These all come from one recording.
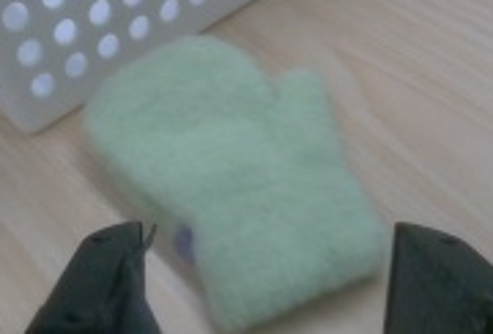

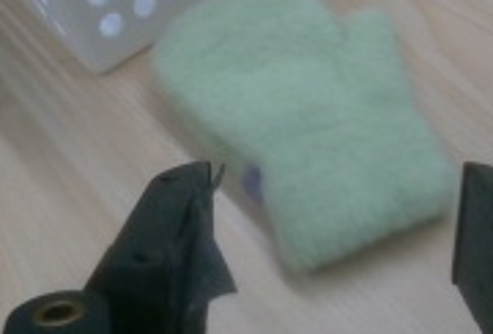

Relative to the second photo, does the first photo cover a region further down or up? up
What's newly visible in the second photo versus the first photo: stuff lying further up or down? down
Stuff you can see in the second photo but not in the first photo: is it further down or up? down
